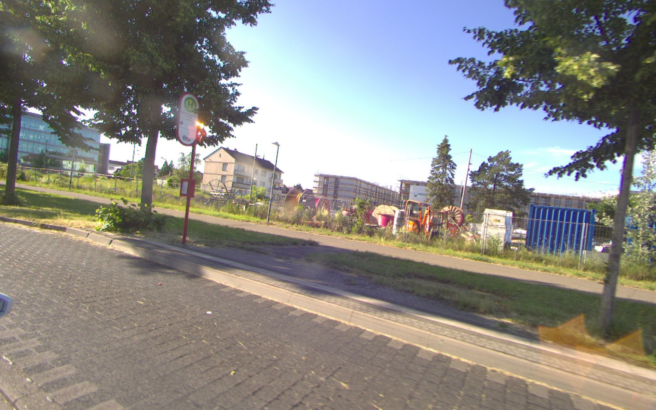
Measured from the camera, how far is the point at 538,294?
25.3 feet

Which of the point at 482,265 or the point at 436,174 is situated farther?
the point at 436,174

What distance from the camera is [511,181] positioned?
64.4m

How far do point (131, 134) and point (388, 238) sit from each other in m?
11.9

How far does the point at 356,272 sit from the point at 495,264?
27.2 ft

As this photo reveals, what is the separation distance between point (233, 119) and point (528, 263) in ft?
41.5

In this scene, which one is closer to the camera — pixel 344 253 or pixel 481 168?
pixel 344 253

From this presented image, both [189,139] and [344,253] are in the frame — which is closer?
[189,139]

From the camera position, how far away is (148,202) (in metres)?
9.47

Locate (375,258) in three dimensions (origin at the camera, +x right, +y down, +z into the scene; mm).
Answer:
(1407, 1323, 10359)

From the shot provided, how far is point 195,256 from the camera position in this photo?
23.0ft

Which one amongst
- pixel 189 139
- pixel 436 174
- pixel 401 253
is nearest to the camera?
pixel 189 139

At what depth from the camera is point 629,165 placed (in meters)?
4.33

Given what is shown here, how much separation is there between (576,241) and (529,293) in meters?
9.15

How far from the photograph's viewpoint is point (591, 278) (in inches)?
464

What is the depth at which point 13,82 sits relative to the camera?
14913 mm

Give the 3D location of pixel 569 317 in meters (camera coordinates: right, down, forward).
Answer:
(3.92, 1.63, 5.50)

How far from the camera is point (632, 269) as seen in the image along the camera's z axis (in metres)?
12.4

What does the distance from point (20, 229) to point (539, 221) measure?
734 inches

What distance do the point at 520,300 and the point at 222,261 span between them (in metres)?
6.04

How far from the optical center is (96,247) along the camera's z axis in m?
7.39

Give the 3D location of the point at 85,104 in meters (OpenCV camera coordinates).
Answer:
(-6.61, -2.88, 9.14)

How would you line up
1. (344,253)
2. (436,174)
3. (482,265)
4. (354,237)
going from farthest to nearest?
(436,174) > (354,237) > (482,265) > (344,253)
